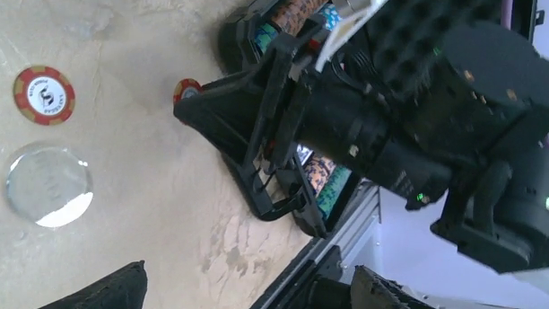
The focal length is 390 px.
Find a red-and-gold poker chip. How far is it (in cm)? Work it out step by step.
Location: (43, 89)
Opposite edges: (44, 66), (44, 124)
Span in the image = 124 - 66 = 58 px
Real span: about 3.9 cm
Distance from the camera = focal length * real span / span in the image = 390 * 3.9 / 58 = 26.2 cm
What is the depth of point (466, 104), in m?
0.19
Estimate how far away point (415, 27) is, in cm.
52.7
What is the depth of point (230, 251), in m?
0.46
